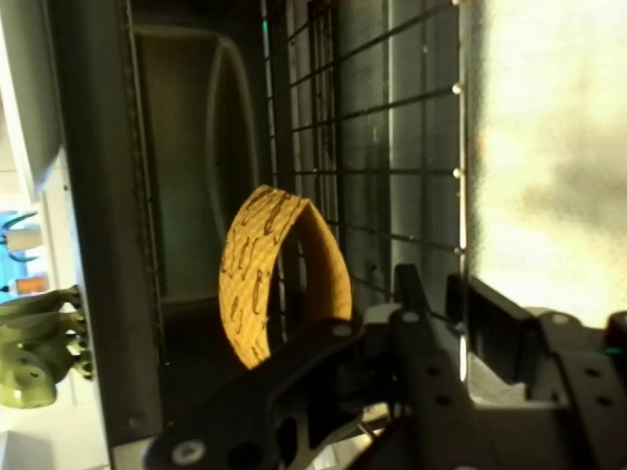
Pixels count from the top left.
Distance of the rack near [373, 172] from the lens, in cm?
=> 32.8 centimetres
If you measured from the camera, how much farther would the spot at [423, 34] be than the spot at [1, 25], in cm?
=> 4.5 centimetres
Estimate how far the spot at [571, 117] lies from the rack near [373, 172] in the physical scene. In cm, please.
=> 14.0 centimetres
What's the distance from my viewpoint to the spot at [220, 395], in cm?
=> 9.8 centimetres
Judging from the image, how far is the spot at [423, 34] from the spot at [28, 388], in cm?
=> 28.4 centimetres
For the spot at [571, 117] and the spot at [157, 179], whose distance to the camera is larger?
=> the spot at [157, 179]
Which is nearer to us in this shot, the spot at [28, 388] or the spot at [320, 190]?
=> the spot at [28, 388]
